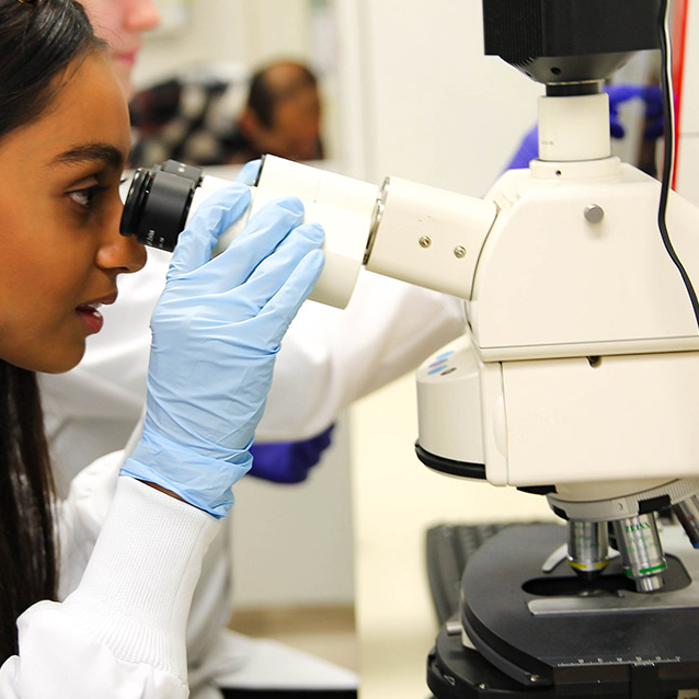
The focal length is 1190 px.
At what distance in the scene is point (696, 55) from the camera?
0.99 meters

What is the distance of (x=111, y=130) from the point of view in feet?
2.90

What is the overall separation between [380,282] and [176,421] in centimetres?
60

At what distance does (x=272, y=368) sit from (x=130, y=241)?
0.56ft

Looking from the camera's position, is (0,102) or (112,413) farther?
(112,413)

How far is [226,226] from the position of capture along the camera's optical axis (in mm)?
814

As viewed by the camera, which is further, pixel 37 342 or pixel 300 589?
pixel 300 589

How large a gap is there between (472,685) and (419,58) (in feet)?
4.50

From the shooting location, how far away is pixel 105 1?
153 cm

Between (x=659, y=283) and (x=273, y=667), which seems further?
(x=273, y=667)

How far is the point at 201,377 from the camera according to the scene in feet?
2.67

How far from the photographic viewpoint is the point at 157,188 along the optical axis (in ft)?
2.63

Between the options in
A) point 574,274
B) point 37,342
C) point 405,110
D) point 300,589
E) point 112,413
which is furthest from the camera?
point 300,589

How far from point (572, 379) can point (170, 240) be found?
11.4 inches

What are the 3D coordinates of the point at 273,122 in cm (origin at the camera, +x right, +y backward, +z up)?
(-25, -387, 75)

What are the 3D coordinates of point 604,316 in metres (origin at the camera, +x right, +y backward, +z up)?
(0.15, -0.73, 0.02)

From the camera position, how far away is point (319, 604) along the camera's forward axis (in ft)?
8.85

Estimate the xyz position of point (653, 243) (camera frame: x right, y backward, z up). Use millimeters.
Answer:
(182, -720, 64)

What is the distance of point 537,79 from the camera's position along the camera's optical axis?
0.75 metres

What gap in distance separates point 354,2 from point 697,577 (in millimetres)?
1368

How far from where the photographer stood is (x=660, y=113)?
1.29 m

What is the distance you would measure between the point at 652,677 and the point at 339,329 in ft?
2.19

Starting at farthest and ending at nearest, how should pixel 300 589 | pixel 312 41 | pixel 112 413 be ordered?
pixel 312 41
pixel 300 589
pixel 112 413
